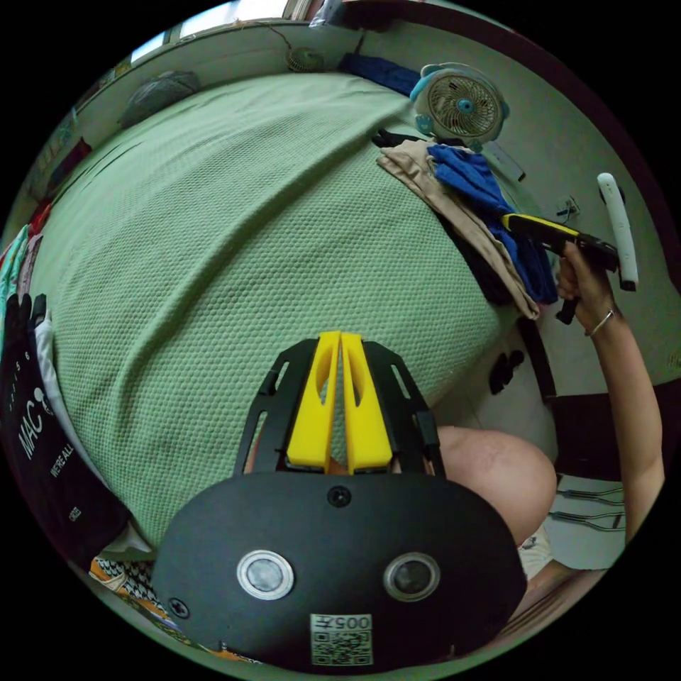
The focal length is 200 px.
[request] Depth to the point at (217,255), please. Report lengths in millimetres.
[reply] 196 millimetres
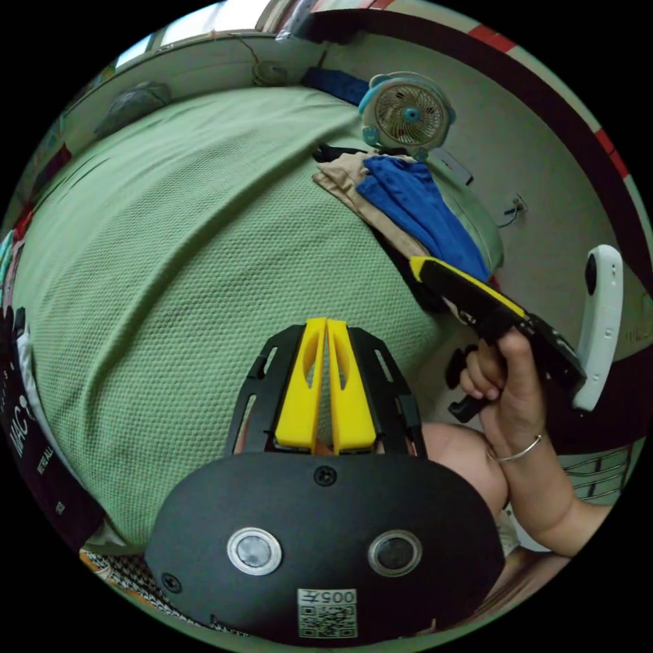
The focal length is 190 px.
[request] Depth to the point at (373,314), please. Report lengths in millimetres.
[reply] 262 millimetres
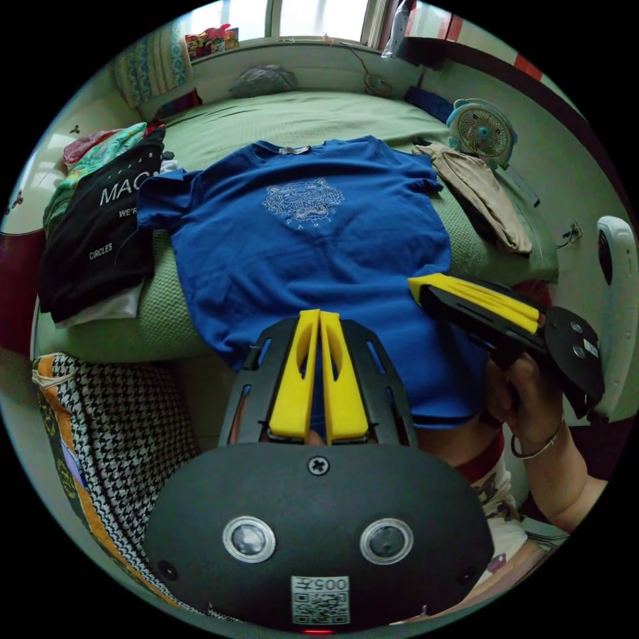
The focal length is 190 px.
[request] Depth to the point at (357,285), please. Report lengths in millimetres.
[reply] 263 millimetres
